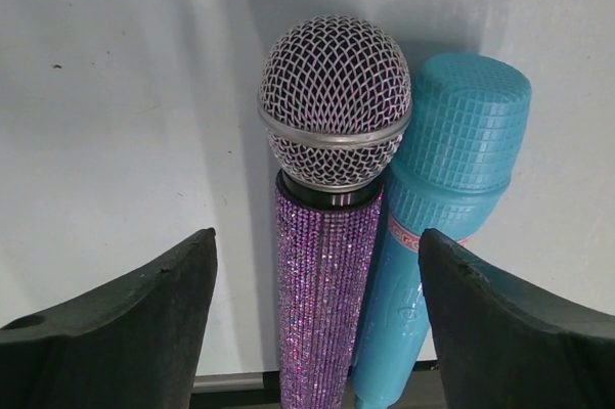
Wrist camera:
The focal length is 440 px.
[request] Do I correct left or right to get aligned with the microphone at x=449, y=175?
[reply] right
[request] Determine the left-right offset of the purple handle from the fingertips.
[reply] 3 millimetres to the right
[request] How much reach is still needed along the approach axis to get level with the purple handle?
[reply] 5 millimetres
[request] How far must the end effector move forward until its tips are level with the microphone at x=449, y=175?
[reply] 15 millimetres
